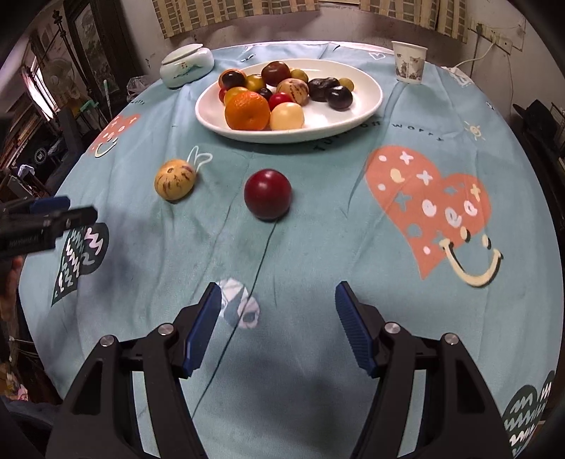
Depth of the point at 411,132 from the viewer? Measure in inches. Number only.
8.4
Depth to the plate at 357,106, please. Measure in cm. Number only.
23.9
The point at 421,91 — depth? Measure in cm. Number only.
26.4
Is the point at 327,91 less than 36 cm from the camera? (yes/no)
Yes
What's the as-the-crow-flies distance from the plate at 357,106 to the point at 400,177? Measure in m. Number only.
0.127
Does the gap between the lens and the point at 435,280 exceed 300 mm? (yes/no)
No
